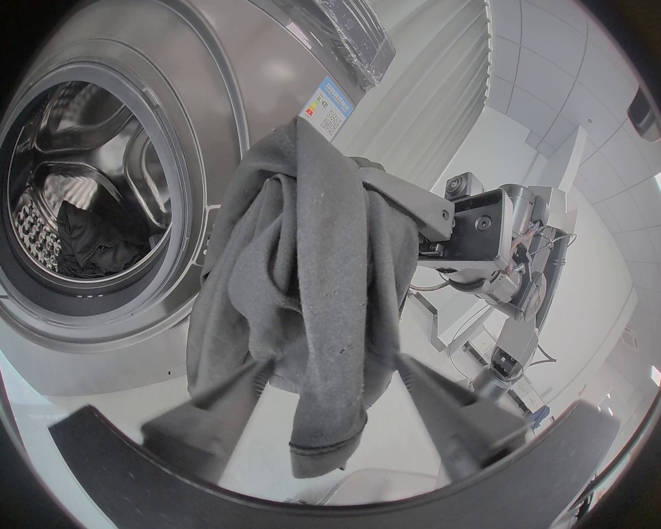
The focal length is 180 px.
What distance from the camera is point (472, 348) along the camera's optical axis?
6.023 feet

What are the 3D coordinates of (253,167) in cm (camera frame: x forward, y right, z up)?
(8.3, -4.1, 5.2)

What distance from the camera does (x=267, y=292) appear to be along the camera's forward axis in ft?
0.25

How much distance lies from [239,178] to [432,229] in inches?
4.77

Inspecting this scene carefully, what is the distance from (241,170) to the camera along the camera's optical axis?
0.283 feet

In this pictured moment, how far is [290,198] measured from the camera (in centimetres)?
7.8

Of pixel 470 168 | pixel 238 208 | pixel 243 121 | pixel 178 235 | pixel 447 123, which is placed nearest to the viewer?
pixel 238 208

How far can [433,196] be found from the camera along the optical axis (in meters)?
0.10

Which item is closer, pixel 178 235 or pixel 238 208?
pixel 238 208

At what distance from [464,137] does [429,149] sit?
108.9cm

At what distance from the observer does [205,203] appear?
17.6 centimetres

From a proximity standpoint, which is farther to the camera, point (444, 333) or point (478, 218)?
point (444, 333)

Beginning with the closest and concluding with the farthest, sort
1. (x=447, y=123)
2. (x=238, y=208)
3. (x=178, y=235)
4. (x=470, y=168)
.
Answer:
(x=238, y=208)
(x=178, y=235)
(x=447, y=123)
(x=470, y=168)

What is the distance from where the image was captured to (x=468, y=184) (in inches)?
4.87

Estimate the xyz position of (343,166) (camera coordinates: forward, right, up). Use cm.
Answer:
(7.5, 0.6, 4.5)

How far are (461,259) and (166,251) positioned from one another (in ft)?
1.02

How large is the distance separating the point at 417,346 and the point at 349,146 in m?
1.51

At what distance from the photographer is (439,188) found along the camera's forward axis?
202.7 centimetres

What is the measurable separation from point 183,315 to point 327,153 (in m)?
0.33

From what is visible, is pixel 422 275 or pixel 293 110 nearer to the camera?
pixel 293 110

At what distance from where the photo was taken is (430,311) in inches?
90.08

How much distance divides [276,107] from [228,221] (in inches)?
5.64

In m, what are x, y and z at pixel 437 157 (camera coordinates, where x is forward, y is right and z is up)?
(1.508, 1.103, 1.108)
